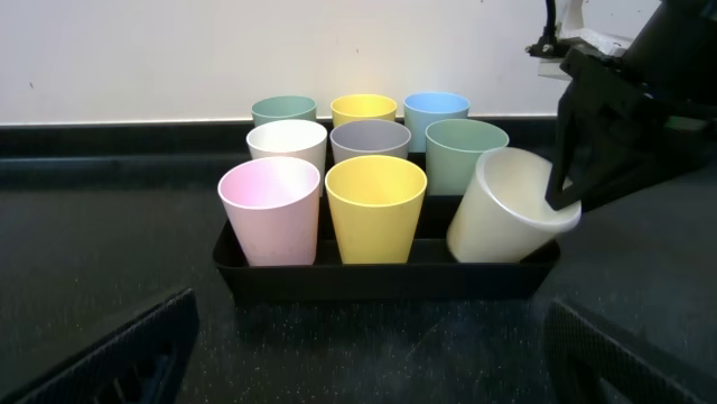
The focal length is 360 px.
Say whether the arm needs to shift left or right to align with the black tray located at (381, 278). right
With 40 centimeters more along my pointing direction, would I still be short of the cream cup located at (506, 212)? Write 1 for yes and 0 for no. 0
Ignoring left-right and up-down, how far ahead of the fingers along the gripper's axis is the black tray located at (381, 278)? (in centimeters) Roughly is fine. 15 centimeters
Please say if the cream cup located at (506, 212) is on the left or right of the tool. right
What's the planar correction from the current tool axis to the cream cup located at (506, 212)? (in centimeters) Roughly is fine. right by 10 centimeters / down by 4 centimeters
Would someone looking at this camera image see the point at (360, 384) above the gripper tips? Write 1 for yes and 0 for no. 0
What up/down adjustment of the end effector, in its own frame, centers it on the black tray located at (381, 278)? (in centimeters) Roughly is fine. down by 10 centimeters
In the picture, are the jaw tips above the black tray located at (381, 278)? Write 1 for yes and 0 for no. 0
